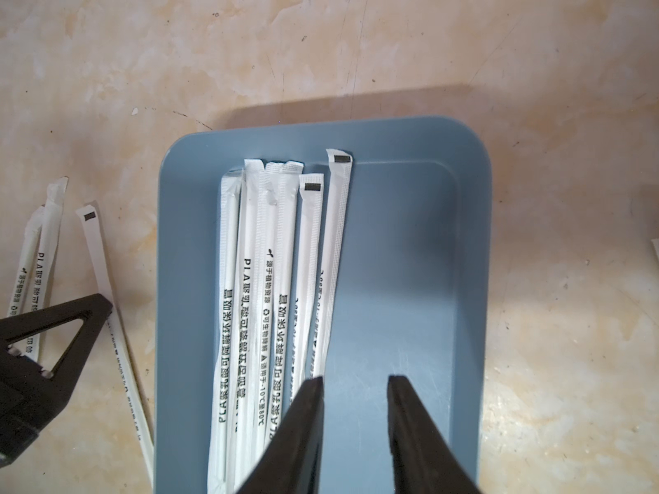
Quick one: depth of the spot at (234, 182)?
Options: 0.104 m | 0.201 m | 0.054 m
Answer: 0.201 m
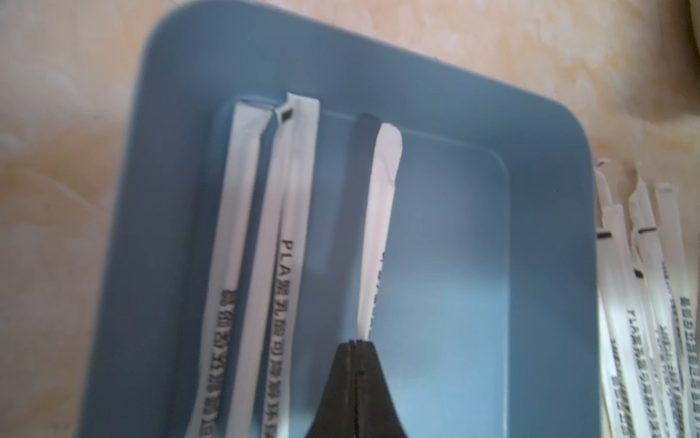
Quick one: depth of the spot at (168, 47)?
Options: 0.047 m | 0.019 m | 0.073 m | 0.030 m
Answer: 0.073 m
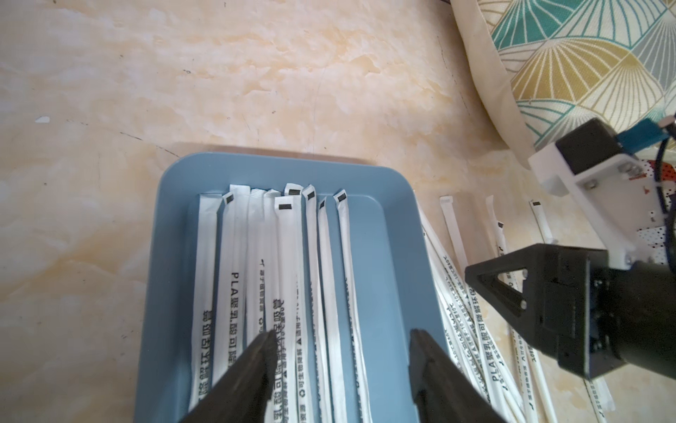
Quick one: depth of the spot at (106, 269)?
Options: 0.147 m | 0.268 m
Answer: 0.147 m
